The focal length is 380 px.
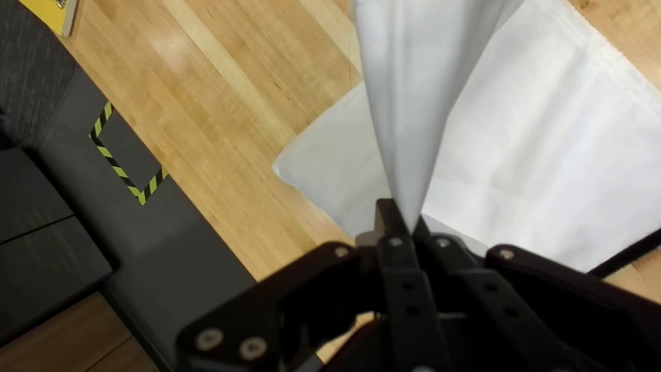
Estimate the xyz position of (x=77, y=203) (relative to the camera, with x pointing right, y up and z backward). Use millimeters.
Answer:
(-1547, -107, -2316)

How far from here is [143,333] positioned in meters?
2.424

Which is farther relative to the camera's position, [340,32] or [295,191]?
[295,191]

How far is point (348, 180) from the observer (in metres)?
0.417

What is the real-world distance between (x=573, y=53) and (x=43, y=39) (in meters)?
2.507

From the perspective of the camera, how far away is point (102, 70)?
1.768 ft

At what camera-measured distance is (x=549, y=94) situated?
0.334 m

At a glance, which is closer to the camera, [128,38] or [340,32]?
[340,32]

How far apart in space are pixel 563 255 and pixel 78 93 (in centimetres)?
235.6

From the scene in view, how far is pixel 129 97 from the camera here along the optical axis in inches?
21.10

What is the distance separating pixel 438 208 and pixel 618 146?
0.540 ft

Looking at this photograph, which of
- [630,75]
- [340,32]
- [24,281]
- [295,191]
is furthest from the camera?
[24,281]

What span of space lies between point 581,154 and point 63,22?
25.76 inches

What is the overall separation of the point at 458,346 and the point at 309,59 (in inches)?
14.91

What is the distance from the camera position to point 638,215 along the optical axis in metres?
0.338

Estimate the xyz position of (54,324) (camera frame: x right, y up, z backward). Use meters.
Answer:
(-1.522, -0.760, -2.088)

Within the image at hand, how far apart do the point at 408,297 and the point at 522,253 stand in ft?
0.165

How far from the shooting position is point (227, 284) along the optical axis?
2016mm

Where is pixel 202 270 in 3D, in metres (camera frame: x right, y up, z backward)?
(-0.701, -0.461, -2.062)

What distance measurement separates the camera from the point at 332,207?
1.364 feet

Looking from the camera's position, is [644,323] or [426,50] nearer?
[644,323]

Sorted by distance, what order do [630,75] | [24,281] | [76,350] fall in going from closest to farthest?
1. [630,75]
2. [24,281]
3. [76,350]

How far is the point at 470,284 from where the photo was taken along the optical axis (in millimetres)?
97
